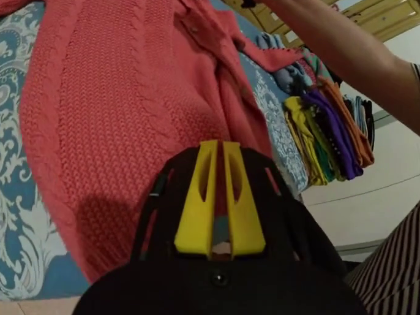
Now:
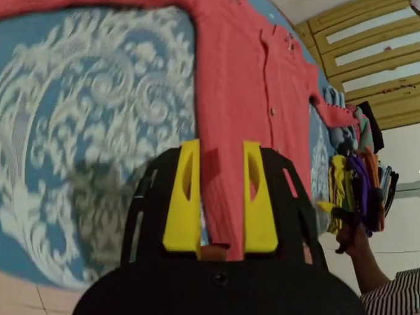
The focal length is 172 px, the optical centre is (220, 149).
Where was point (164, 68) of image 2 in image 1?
[13, 55]
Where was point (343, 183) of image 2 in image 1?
[307, 124]
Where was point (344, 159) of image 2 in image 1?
[299, 99]
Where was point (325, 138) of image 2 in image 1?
[269, 84]
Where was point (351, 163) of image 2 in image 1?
[307, 100]
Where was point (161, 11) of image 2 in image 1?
[19, 11]
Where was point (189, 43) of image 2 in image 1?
[42, 24]
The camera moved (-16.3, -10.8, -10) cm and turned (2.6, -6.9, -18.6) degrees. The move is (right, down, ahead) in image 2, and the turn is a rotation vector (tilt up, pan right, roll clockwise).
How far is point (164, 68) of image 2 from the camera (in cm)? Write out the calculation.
Match in image 1: (13, 55)
Lens distortion: too large to triangulate
Estimated depth: about 26.3 cm
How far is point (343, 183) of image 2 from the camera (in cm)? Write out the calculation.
Match in image 1: (307, 124)
Lens distortion: too large to triangulate
Estimated depth: about 71.7 cm
